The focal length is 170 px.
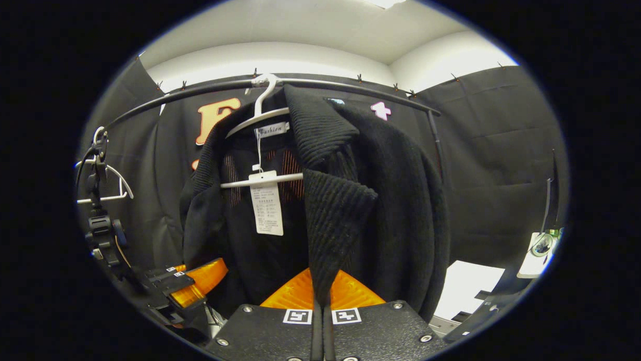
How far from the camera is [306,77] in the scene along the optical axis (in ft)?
3.789

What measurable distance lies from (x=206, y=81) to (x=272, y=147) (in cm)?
135.1

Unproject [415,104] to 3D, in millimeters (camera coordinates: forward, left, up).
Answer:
(333, -241, 223)

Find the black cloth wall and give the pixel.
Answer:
(495, 151)

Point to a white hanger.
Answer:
(255, 114)

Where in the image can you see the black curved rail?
(156, 101)

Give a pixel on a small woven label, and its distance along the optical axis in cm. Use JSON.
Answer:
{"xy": [271, 130], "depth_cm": 22.0}

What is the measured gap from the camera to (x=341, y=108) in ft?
0.543

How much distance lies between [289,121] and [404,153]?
6.00 inches

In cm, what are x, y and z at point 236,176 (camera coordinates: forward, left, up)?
(24.0, 13.3, 0.9)

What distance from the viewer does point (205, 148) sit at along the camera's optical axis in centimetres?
21.1

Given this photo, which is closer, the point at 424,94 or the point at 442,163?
the point at 442,163

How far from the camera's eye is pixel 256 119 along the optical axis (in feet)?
0.719

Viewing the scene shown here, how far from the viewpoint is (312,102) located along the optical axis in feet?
0.486

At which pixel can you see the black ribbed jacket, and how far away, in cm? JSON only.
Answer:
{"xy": [391, 204], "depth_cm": 14.4}

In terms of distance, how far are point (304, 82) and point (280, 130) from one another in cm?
13.3

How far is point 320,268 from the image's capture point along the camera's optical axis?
0.092 meters

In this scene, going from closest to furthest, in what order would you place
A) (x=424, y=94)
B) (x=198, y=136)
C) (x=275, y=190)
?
1. (x=275, y=190)
2. (x=198, y=136)
3. (x=424, y=94)

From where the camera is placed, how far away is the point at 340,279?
0.326 ft

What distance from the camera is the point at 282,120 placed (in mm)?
213

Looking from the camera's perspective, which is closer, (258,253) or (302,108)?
(302,108)

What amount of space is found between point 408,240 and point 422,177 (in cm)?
6.6
